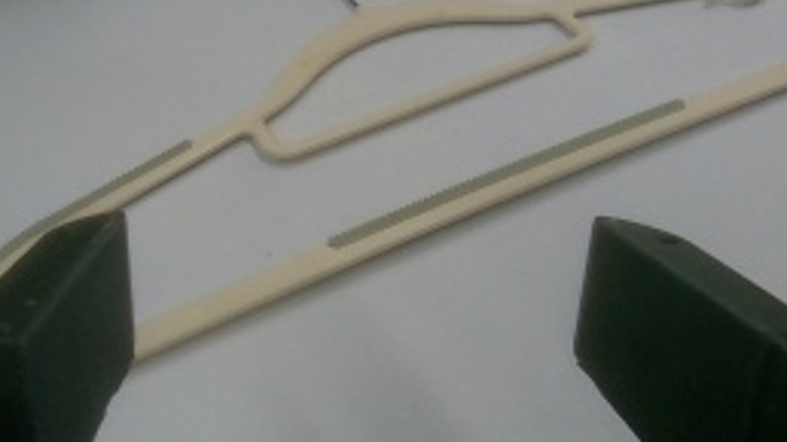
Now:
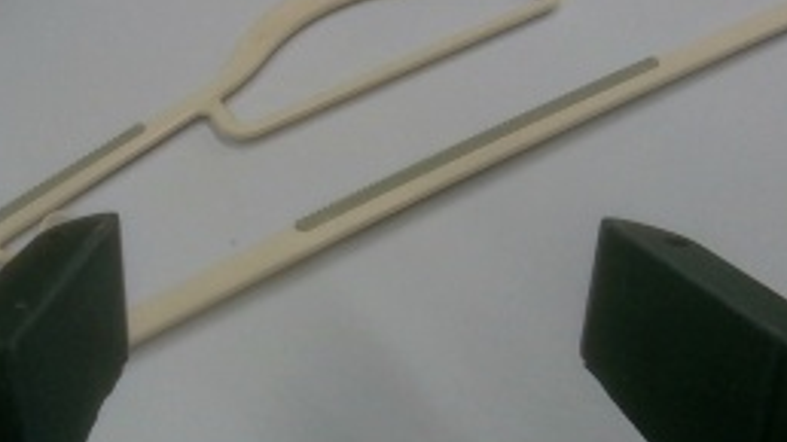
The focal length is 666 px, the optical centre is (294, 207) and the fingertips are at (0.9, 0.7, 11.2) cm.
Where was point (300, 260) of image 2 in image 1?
[330, 276]
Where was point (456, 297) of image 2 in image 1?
[476, 317]
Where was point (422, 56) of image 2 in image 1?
[457, 88]
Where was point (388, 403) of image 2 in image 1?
[404, 415]
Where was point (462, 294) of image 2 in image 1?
[482, 314]
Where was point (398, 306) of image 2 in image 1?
[420, 323]
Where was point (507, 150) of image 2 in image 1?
[535, 181]
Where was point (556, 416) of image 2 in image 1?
[565, 433]
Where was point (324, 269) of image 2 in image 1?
[352, 286]
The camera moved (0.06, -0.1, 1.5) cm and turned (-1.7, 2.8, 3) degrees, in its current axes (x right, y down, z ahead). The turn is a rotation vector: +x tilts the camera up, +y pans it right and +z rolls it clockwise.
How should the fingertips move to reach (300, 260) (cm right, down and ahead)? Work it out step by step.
In image 1: (330, 276)
Lens distortion: small
Without the rotation = (330, 276) rotated by (1.7, -2.8, -3) degrees = (300, 255)
Shift in y = 255 - 260 = -5 px, too small to triangulate
Depth by eye: about 20.9 cm
Right of the camera = (x - centre x) * depth / focal length = (300 - 294) * 20.9 / 666 = 0.2 cm
Down from the camera = (y - centre y) * depth / focal length = (260 - 207) * 20.9 / 666 = 1.7 cm
From the fingertips = (right, down, depth) - fingertips = (0.2, 1.7, 20.9) - (0.9, 0.7, 11.2) = (-0.7, 1.0, 9.7) cm
Would the fingertips close on that exact spot? no
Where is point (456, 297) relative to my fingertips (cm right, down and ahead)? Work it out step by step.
In image 1: (476, 317)
Lens distortion: small
Without the rotation = (476, 317) rotated by (1.7, -2.8, -3) degrees = (446, 287)
Shift in x = 446 - 456 = -10 px
Pixels from centre = 446 - 294 = 152 px
Depth = (focal length * move right - pixels from centre * move ahead) / shift = (666 * 0.06 - 152 * 1.5) / (-10) = (39.96 - 228) / (-10) = -188.04 / (-10) = 18.8 cm
Right of the camera = (x - centre x) * depth / focal length = (456 - 294) * 18.8 / 666 = 4.6 cm
Down from the camera = (y - centre y) * depth / focal length = (297 - 207) * 18.8 / 666 = 2.5 cm
From the fingertips = (right, down, depth) - fingertips = (4.6, 2.5, 18.8) - (0.9, 0.7, 11.2) = (3.7, 1.8, 7.6) cm
Would the fingertips close on that exact spot? no
